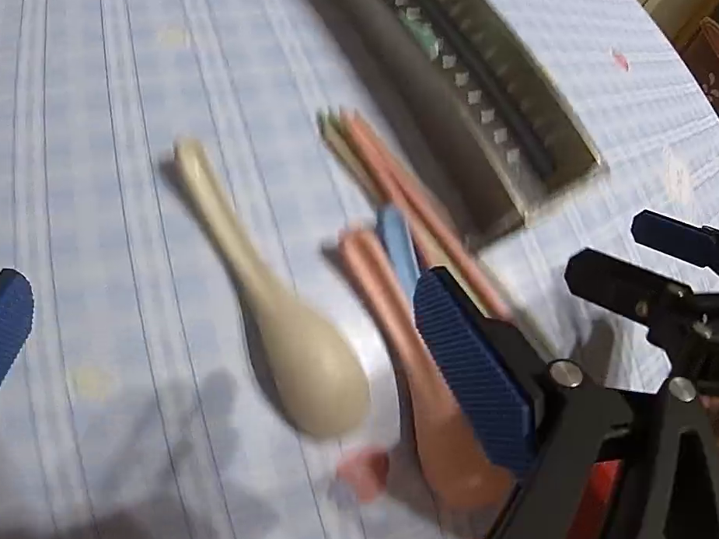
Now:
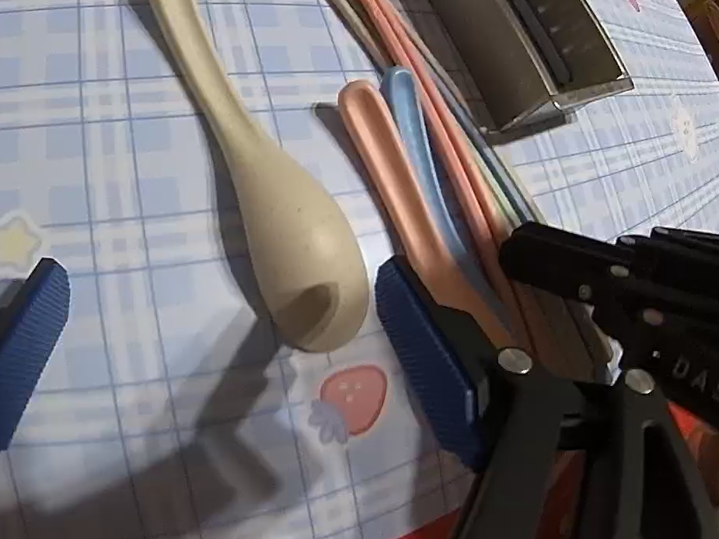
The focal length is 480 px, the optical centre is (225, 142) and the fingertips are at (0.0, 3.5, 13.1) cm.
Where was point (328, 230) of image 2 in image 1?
[333, 357]
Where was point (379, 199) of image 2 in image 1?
[378, 324]
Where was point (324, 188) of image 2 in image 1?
[331, 323]
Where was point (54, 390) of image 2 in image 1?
[132, 490]
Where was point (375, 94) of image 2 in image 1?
[371, 238]
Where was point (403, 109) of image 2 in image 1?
[395, 243]
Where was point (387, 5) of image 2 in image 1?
[379, 141]
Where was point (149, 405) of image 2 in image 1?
[206, 496]
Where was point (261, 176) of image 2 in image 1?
[279, 319]
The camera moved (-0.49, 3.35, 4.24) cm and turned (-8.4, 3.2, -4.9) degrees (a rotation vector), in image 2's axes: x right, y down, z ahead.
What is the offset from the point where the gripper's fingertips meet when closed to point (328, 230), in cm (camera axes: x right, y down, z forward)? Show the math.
In image 1: (333, 357)
Lens distortion: too large to triangulate
Depth by eye ≈ 14.1 cm
Right of the camera = (x - centre x) · depth / focal length = (328 - 225) · 14.1 / 480 = 3.0 cm
Down from the camera = (y - centre y) · depth / focal length = (230 - 142) · 14.1 / 480 = 2.6 cm
Offset = (right, down, depth) - fingertips = (3.0, 2.6, 14.1) - (0.0, 3.5, 13.1) = (3.0, -0.9, 1.0) cm
Between the fingers? maybe
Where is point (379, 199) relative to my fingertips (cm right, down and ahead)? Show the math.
In image 1: (378, 324)
Lens distortion: too large to triangulate
Depth by eye ≈ 16.7 cm
Right of the camera ≈ 5.6 cm
Down from the camera ≈ 2.1 cm
Offset = (right, down, depth) - fingertips = (5.6, 2.1, 16.7) - (0.0, 3.5, 13.1) = (5.6, -1.4, 3.6) cm
Between the fingers? no
